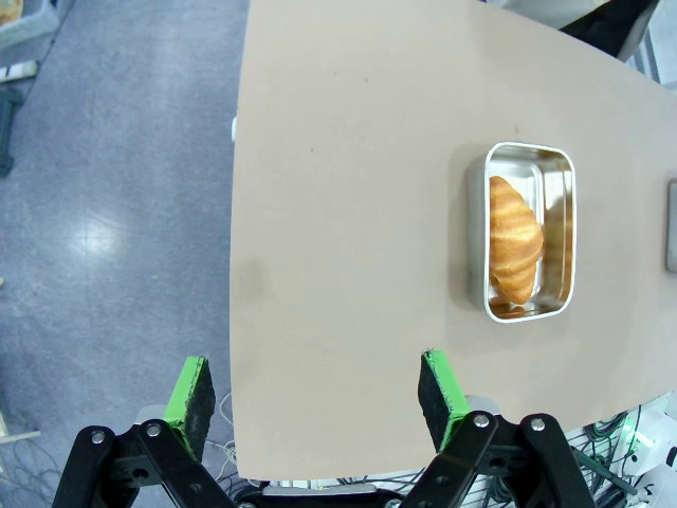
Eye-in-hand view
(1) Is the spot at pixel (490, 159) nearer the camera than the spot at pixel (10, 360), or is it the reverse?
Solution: The spot at pixel (490, 159) is closest.
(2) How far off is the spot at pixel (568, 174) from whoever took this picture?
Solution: About 375 mm from the camera.
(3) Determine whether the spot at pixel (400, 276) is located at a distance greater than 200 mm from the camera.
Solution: Yes
